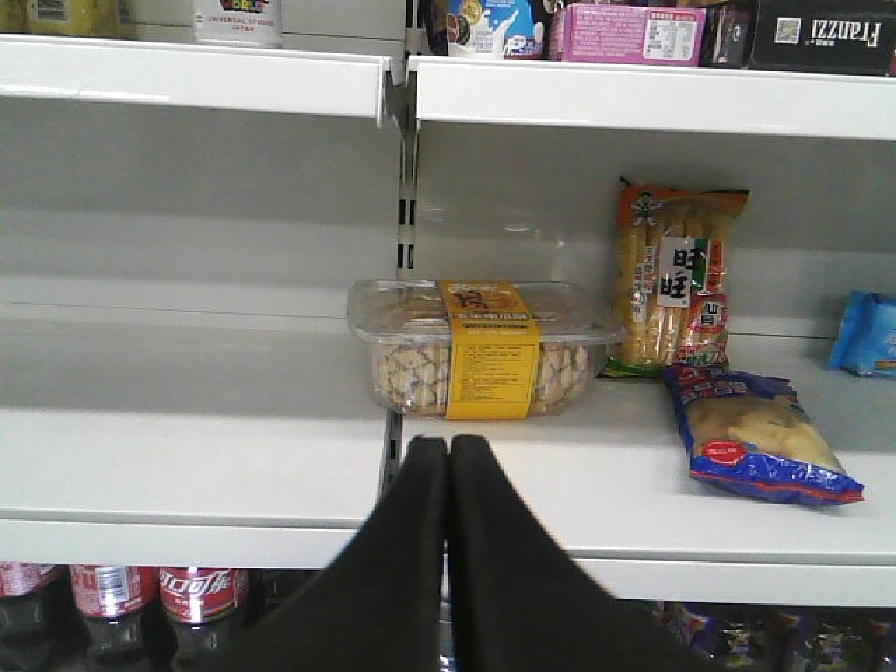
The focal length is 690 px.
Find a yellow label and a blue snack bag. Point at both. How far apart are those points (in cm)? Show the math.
Yellow label: at (496, 336), depth ≈ 56.1 cm
Blue snack bag: at (865, 342), depth ≈ 71.9 cm
Gap in the image plane ≈ 38.8 cm
Depth gap = 71.9 − 56.1 = 15.8 cm
Straight-line distance = √(gap in the image plane² + depth gap²) = √(38.8² + 15.8²) = 41.9 cm
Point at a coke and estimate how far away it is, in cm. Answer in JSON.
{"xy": [203, 598], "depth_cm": 63.8}
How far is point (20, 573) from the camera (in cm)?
62.4
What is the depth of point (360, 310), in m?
0.607
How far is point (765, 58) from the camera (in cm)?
37.9
